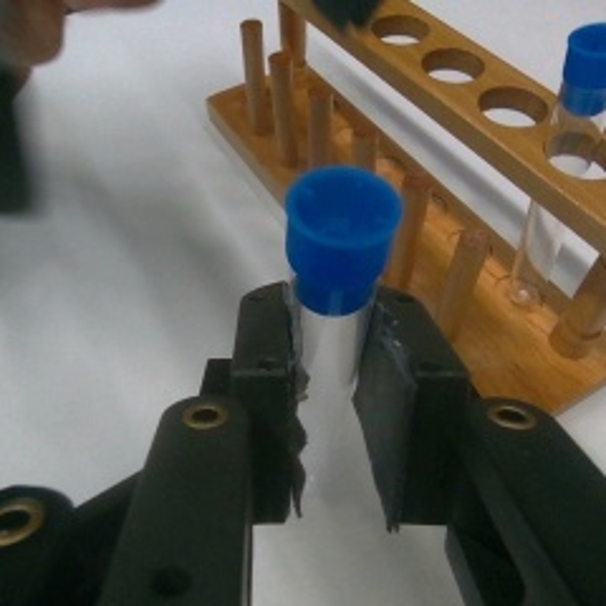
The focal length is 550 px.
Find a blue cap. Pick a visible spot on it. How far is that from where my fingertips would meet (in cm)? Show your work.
Where the fingertips would meet: pixel (315, 334), depth: about 11.2 cm
Blue cap: pixel (339, 241), depth: about 6.3 cm
Forward = object depth - fingertip depth = 6.3 - 11.2 = -4.9 cm
Right of the fingertips: about -0.1 cm
Down from the fingertips: about -1.4 cm
Total distance = sqrt(forward^2 + right^2 + down^2) = sqrt((-4.9)^2 + (-0.1)^2 + (-1.4)^2) = 5.1 cm
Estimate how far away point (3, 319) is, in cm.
25.1
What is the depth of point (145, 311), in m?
0.249
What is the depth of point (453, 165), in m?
0.294
